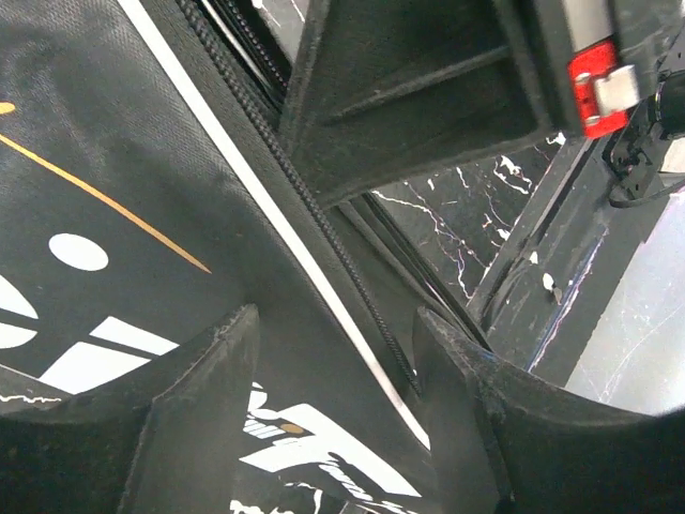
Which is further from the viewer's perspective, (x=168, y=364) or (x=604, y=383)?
(x=604, y=383)

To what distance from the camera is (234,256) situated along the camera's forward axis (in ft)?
0.435

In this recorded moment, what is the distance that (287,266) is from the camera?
0.129 meters

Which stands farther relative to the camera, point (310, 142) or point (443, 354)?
point (310, 142)

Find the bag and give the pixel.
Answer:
(88, 214)

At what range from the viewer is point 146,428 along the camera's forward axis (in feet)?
0.216

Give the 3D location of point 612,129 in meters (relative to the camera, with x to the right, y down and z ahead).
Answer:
(0.059, -0.028, 0.100)

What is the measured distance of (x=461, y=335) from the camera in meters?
0.115

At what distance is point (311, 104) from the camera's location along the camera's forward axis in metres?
0.118

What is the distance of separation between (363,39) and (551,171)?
1.146 feet

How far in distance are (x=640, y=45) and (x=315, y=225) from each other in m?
0.079

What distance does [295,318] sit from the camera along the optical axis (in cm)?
14.3

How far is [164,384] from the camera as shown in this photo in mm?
84

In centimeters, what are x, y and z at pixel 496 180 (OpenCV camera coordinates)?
(12.4, -6.2, 37.4)

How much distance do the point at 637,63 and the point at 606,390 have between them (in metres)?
0.476

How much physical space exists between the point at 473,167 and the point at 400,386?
25.3cm

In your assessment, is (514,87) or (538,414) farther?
(514,87)

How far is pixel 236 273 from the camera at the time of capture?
0.137 metres
